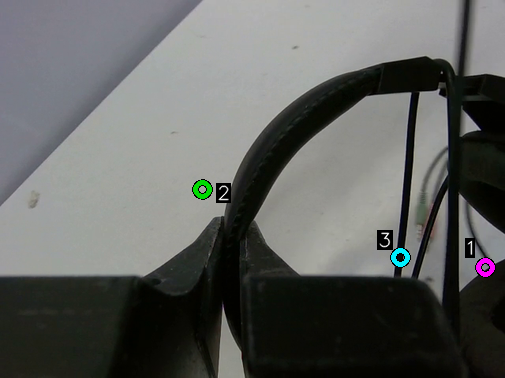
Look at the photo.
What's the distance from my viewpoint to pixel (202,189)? 39.7 cm.
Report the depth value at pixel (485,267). 27.0 cm.
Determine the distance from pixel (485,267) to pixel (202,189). 30.3 cm.
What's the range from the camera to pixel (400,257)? 29.5 cm.
